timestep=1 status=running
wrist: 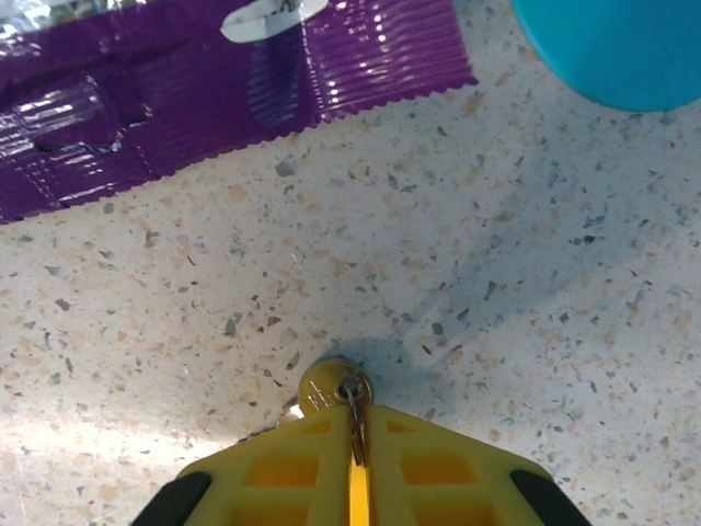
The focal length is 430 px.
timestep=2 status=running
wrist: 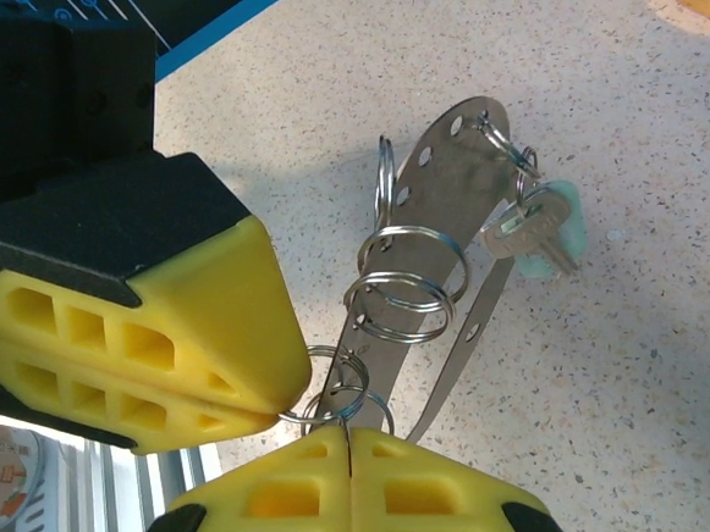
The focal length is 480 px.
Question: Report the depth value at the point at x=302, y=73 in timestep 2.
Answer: roughly 468mm

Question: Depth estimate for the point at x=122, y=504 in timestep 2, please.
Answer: roughly 317mm

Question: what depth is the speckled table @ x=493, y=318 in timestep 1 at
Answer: roughly 105mm

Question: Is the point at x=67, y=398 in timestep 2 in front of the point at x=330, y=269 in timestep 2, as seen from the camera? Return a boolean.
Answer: true

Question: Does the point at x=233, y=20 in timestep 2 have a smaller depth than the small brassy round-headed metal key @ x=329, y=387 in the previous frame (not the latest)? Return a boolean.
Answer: false

